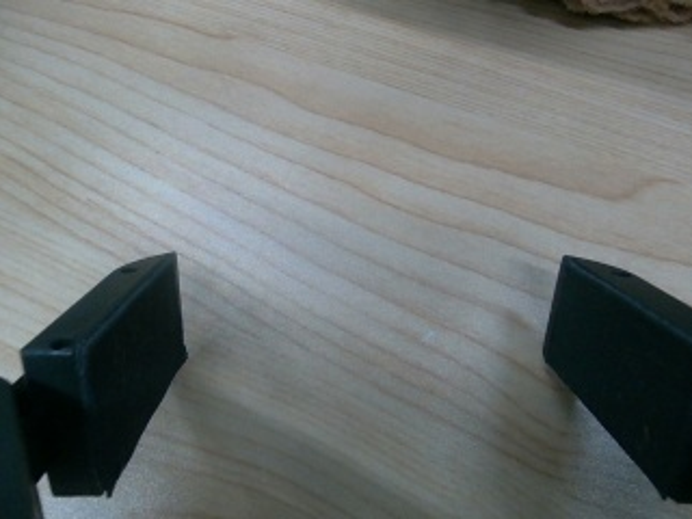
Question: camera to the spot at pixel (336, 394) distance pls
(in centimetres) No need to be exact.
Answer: approximately 10 centimetres

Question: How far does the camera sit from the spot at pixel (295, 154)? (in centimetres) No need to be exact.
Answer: approximately 13 centimetres

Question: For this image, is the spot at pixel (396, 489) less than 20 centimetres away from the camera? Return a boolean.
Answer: true

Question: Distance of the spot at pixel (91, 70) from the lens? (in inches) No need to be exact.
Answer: approximately 6 inches

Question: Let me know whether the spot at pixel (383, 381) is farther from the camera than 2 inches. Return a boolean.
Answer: true

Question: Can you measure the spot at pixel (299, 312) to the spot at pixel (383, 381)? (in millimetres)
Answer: approximately 25 millimetres

